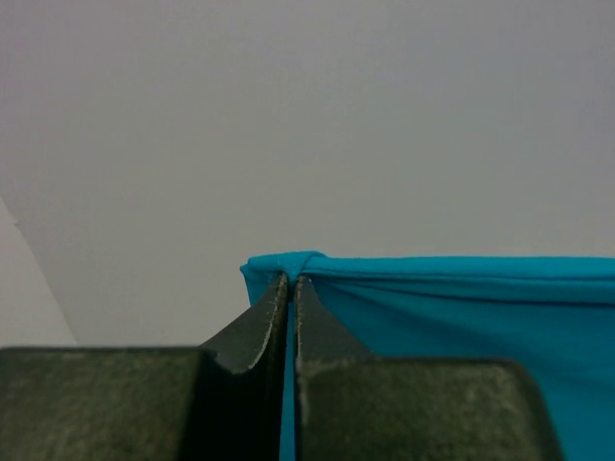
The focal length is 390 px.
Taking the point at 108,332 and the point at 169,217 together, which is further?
the point at 108,332

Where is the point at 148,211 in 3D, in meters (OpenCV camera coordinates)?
(-0.139, -0.017, 0.344)

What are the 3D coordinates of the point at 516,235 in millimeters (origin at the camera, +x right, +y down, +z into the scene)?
(223, 5, 415)

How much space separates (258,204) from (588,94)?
0.295 meters

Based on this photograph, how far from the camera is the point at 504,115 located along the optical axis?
32.8 centimetres

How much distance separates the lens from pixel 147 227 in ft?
1.161

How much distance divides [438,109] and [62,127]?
291 mm

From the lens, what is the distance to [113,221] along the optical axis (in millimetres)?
346

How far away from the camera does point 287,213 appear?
0.363 metres

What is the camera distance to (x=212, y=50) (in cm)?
27.1

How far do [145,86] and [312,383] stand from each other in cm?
29.8

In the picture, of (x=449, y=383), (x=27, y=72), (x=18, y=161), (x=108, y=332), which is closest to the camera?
(x=449, y=383)

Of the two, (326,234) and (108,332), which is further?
(108,332)

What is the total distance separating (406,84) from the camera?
0.301 m

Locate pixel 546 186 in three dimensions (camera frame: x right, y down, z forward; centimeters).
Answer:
(23.4, -4.3, 37.9)

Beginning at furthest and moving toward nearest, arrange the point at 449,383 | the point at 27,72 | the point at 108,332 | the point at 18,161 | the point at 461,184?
1. the point at 108,332
2. the point at 461,184
3. the point at 18,161
4. the point at 27,72
5. the point at 449,383

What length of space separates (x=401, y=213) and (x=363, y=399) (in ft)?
1.178

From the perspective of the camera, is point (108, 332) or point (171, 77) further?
point (108, 332)

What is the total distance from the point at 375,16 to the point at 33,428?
0.298 m

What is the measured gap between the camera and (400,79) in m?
0.298

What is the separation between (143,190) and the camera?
1.086 ft

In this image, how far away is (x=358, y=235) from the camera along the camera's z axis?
38.8 centimetres

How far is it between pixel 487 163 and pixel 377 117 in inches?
4.67
